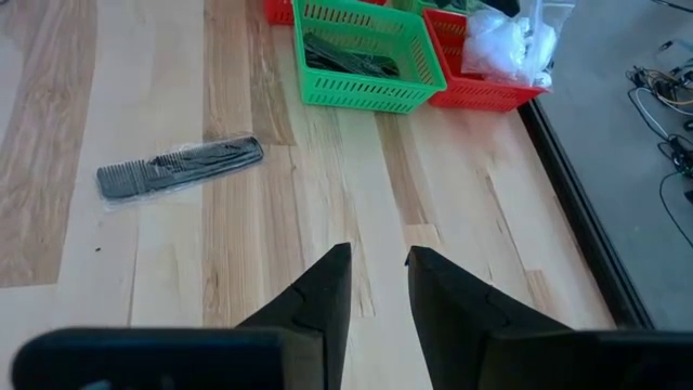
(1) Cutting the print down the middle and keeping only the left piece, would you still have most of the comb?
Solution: yes
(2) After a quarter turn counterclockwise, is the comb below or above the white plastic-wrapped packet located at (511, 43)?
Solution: below
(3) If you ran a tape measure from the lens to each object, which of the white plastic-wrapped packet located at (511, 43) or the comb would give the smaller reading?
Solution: the comb
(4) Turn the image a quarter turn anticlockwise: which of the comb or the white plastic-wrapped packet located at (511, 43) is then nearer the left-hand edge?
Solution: the white plastic-wrapped packet
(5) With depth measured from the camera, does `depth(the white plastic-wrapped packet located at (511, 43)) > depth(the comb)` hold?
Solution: yes
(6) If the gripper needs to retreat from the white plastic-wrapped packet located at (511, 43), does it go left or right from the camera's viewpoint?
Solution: left
